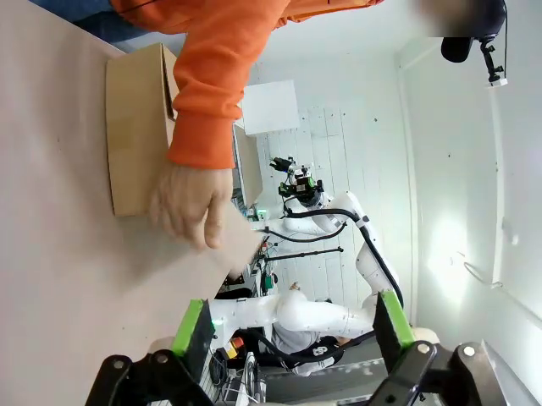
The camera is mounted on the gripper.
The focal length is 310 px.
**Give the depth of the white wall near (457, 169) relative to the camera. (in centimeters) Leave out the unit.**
220

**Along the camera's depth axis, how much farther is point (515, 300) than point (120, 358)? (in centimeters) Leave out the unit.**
145

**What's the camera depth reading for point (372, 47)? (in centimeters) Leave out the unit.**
263

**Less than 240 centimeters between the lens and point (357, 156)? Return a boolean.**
False

